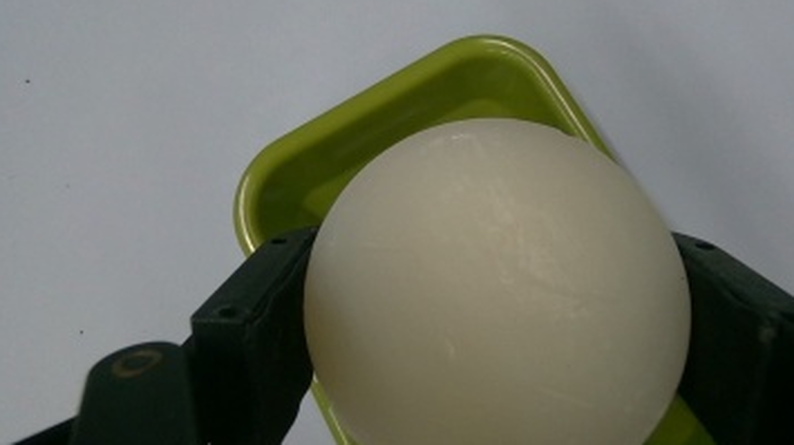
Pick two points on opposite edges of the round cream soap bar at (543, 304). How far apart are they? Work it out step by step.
Physical size: about 6.2 cm
Edge pixels: (305, 304), (687, 304)
Size in the image = 687 - 305 = 382 px
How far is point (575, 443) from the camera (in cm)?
7.2
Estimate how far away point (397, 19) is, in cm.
17.1
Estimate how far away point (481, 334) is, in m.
0.071
